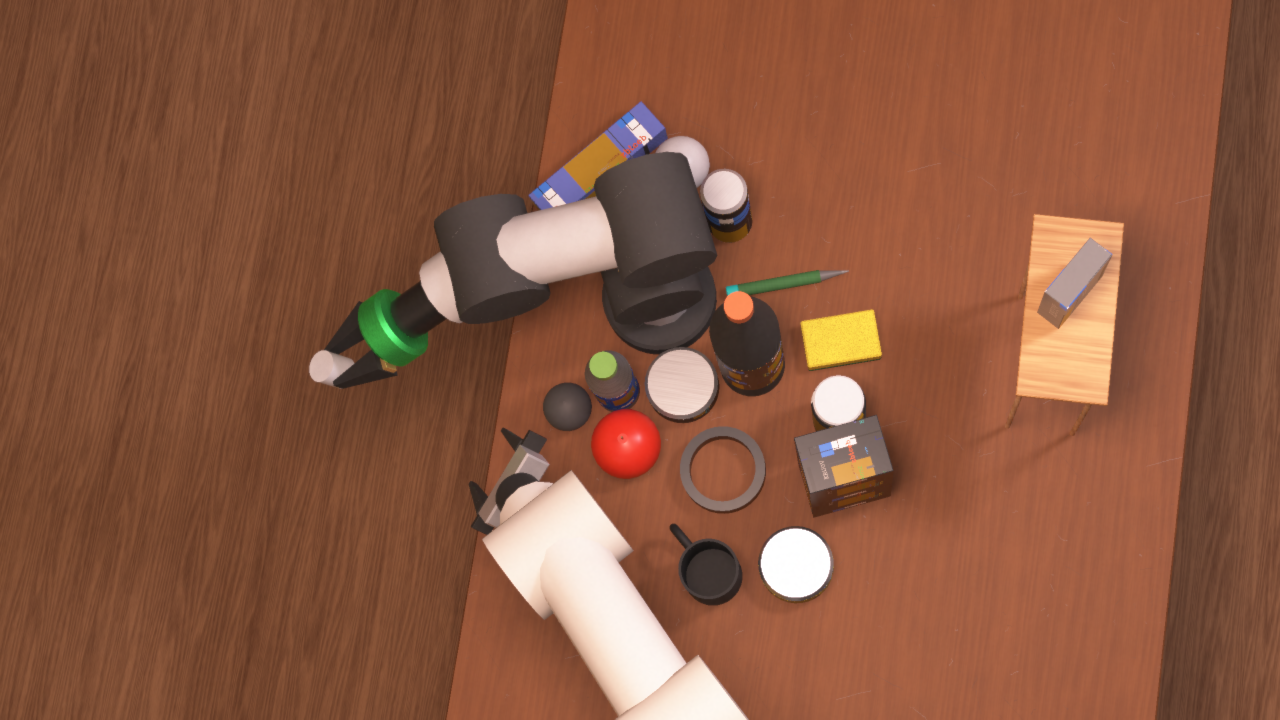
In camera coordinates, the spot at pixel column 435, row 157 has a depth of 3.28 metres.
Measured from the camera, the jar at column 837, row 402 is 2.34 metres away.
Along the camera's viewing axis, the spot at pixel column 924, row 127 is 2.52 metres out.
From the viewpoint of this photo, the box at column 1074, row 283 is 2.08 metres away.
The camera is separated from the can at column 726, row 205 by 2.38 metres.
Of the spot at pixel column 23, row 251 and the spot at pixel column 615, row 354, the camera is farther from the spot at pixel column 23, row 251.
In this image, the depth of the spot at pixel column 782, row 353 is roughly 2.40 metres.
